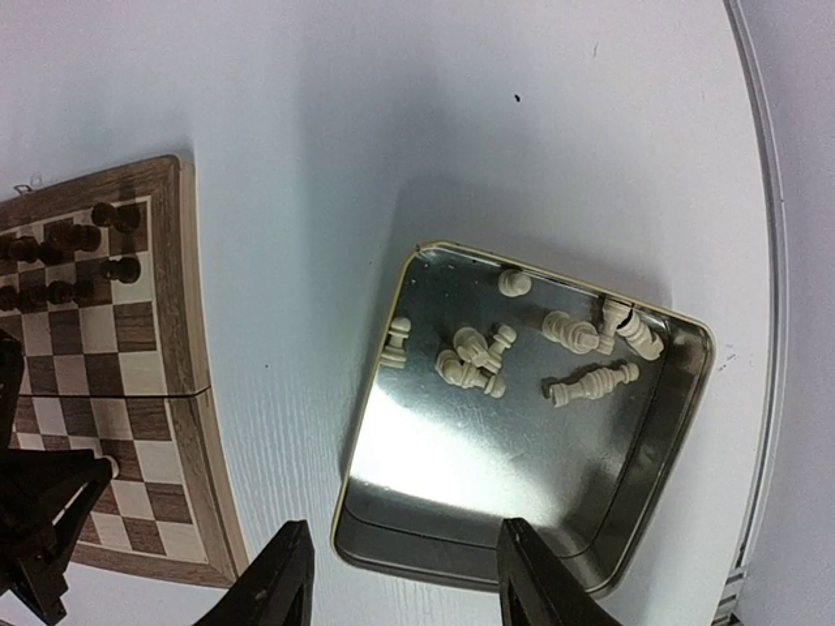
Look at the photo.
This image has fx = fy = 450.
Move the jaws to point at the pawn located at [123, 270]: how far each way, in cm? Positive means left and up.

(16.1, 1.2)

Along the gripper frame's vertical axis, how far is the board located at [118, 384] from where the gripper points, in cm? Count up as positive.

-5.8

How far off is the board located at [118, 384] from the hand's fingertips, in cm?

23.3

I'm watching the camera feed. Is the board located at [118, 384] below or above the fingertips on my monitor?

above

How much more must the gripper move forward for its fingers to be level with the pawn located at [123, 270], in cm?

15.1

